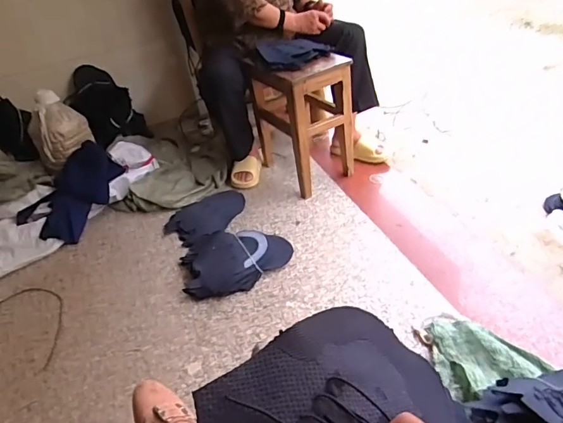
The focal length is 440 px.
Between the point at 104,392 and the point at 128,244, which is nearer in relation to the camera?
the point at 104,392

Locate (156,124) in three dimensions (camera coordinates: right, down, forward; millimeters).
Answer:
(-629, -438, 2214)

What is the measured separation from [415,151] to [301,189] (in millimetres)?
524

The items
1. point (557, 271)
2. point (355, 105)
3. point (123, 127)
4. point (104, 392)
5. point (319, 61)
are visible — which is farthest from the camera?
point (123, 127)

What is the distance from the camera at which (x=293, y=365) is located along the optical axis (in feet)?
1.15

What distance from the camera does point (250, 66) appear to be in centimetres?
145.6

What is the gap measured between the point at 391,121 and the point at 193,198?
0.98 metres

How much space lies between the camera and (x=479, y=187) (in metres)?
1.52

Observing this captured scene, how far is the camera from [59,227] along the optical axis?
1.45m

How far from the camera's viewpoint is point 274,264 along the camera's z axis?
4.084 ft

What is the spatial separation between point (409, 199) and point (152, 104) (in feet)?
4.59

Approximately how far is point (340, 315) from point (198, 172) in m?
1.38

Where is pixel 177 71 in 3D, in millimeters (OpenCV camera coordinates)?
(-514, -688, 2172)

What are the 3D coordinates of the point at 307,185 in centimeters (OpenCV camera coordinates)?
(8.8, -8.8, 147.3)

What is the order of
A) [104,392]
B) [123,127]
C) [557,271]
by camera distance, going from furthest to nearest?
[123,127]
[557,271]
[104,392]

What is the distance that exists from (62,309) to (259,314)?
1.875 feet

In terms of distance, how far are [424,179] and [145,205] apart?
98.0cm

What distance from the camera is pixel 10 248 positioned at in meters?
1.40

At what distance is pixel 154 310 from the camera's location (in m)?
1.18

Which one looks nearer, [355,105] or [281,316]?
[281,316]

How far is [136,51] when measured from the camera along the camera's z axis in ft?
7.21

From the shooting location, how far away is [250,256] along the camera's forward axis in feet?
3.99
